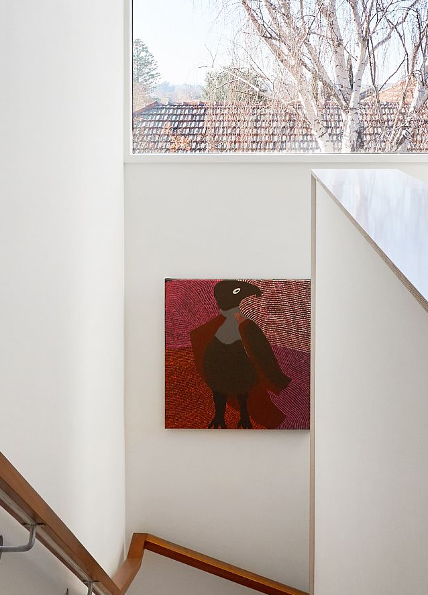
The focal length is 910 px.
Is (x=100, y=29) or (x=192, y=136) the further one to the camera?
(x=192, y=136)

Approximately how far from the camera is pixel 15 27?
6.99ft

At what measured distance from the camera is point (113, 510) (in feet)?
13.3

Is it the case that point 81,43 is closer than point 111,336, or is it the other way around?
point 81,43

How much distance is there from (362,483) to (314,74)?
2.61 m

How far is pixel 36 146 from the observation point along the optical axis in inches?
95.4

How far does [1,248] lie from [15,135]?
288mm

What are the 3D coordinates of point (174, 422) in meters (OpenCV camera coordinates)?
(-0.18, 0.57, 4.36)

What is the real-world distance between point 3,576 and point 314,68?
276 centimetres

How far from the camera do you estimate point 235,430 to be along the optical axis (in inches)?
172

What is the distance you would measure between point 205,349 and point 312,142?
1081mm

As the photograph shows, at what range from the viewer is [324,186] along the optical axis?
2.41 meters

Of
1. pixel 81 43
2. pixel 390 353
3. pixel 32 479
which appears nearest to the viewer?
pixel 390 353

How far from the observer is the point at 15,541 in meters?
2.25

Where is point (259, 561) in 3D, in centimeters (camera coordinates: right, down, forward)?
(22, 123, 446)

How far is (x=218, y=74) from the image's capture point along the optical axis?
4158 millimetres

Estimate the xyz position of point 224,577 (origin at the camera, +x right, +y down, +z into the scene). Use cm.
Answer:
(5, 128, 441)

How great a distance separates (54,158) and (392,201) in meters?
1.07

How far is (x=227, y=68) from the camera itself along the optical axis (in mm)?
4155

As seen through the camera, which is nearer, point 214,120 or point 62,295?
point 62,295

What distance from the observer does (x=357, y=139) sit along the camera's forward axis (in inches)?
164

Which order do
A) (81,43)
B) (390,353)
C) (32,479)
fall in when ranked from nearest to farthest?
(390,353) < (32,479) < (81,43)

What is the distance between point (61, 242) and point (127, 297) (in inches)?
58.0
